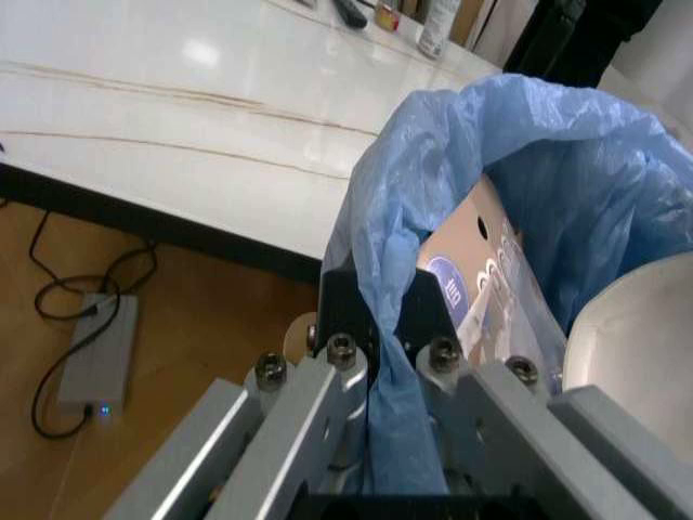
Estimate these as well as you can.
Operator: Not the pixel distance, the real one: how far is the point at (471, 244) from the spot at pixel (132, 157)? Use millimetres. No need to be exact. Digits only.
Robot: 295
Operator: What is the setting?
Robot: It is an indoor space with a brown floor and a glossy white table with brown veins.
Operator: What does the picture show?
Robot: A gripper is holding the edge of a blue plastic bag that has some packaging inside it, next to a white table.
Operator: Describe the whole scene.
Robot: A metal gripper pinches the rim of an open blue plastic bag containing brown and clear packaging and a whitish, rounded object. Beside it is a shiny white table with brown veins and a few items near its far edge. On the brown floor to the left lies a grey device with a black cable and a small blue light.
